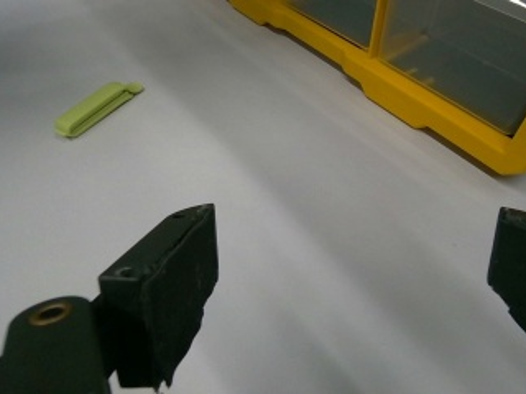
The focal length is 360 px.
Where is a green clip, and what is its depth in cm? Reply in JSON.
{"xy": [97, 110], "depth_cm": 24.3}
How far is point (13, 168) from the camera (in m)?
0.220
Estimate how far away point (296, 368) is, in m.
0.155
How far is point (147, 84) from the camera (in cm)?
27.8
